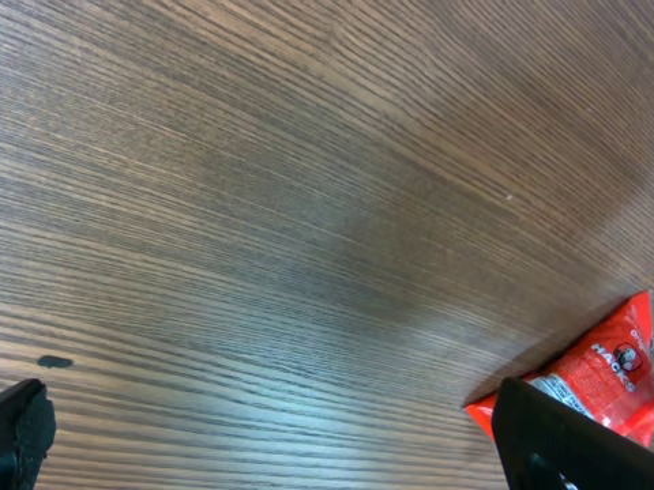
If the gripper stays put, does the bag at (601, 380) need to shift left to align with it? (yes/no)
=> yes
Which side should the white printed label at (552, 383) be moved toward, right or left in this photo, to come in line with the gripper?
=> left
Moving 240 millimeters along the pointing direction, do the gripper's fingertips overshoot the white printed label? (yes/no)
=> yes
